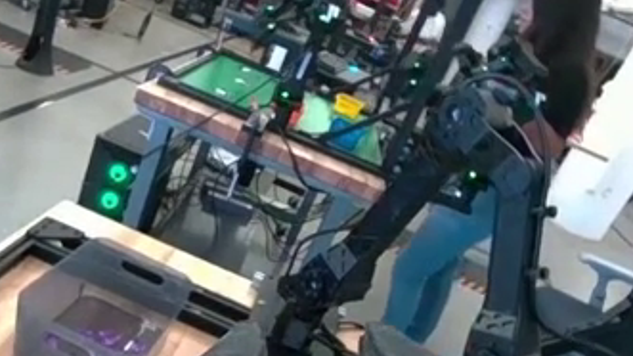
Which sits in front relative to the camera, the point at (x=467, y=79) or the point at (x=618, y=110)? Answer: The point at (x=467, y=79)
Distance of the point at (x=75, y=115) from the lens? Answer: 12.2 feet
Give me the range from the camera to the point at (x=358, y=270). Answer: 2.5 feet
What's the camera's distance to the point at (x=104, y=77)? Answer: 15.1 feet
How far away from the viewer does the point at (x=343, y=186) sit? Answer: 5.9 feet
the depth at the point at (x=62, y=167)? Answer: 10.0 feet
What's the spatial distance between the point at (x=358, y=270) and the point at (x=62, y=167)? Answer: 8.7 feet
